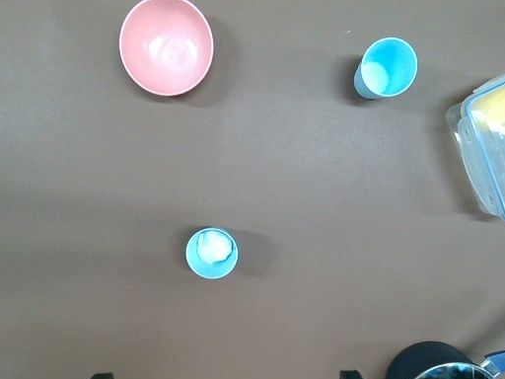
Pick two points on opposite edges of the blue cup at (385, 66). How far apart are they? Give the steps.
Actual span ~ 8.5 cm
Edge pixels: (385, 37), (385, 97)
Span in the image = 97 - 37 = 60 px
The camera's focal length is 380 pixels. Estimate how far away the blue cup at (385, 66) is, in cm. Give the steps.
Depth = focal length * actual span / span in the image = 380 * 8.5 / 60 = 53.8 cm
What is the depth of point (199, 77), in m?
0.57
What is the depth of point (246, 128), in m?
0.62
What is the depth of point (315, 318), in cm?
67.6
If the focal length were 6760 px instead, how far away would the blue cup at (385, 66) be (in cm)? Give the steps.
Depth = focal length * actual span / span in the image = 6760 * 8.5 / 60 = 957.7 cm
